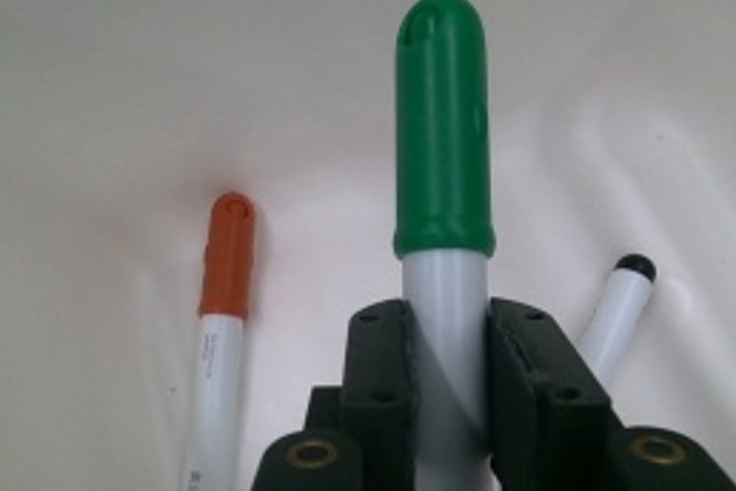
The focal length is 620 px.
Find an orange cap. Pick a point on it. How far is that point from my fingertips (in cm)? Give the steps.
Where the fingertips would meet: at (441, 341), depth ≈ 11.2 cm
Orange cap: at (232, 221), depth ≈ 21.7 cm
Ahead = object depth - fingertip depth = 21.7 - 11.2 = 10.5 cm
Right of the fingertips ≈ -6.5 cm
Down from the fingertips ≈ -3.6 cm
Total distance = sqrt(ahead^2 + right^2 + down^2) = sqrt(10.5^2 + (-6.5)^2 + (-3.6)^2) = 12.9 cm
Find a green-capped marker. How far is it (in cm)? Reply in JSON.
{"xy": [440, 206], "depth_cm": 9.5}
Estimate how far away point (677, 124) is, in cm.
22.9
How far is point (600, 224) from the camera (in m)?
0.24
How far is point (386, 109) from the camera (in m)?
0.20
